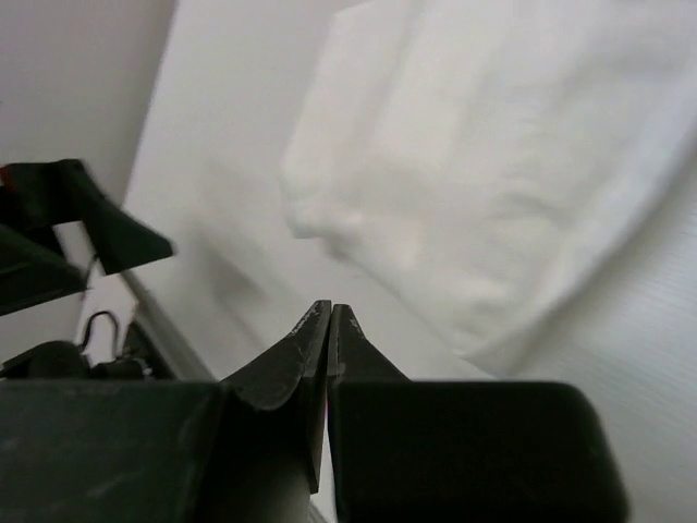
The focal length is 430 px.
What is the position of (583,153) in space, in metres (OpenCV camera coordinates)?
(0.130, -0.064, 0.235)

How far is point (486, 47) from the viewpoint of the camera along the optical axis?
11.25 inches

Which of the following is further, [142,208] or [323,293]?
[142,208]

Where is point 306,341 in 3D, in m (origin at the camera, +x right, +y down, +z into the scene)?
(-0.010, 0.018, 0.105)

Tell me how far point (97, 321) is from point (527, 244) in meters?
0.74

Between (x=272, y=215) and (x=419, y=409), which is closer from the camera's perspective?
(x=419, y=409)

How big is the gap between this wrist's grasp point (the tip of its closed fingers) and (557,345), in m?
0.15

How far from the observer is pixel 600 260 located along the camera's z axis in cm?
22.2

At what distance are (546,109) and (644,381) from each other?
159 millimetres

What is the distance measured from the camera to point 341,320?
4.90 inches

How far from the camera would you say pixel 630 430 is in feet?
0.68

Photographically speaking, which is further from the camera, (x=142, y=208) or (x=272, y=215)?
(x=142, y=208)

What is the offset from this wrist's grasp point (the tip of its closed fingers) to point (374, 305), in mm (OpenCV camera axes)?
(26, 12, 178)

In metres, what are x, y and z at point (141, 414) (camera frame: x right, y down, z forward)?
(-0.016, 0.011, 0.033)

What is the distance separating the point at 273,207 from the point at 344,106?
121 mm

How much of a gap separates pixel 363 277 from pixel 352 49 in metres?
0.20

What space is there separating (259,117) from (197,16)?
25.2cm

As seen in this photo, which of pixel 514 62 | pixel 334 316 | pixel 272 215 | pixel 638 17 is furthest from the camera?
pixel 272 215

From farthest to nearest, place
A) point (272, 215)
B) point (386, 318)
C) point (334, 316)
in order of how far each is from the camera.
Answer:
point (272, 215) → point (386, 318) → point (334, 316)

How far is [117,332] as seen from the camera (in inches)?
26.02

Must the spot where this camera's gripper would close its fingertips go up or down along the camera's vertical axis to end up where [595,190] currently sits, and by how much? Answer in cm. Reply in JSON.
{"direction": "up", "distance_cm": 5.9}

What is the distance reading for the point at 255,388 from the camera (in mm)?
76

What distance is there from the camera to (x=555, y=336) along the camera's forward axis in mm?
233

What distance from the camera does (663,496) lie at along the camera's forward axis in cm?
19.8

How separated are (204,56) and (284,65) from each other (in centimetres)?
19.0

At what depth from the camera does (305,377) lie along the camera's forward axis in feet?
0.28

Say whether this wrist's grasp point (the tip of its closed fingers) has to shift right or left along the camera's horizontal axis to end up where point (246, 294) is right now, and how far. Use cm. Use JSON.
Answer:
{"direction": "left", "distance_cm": 10.0}
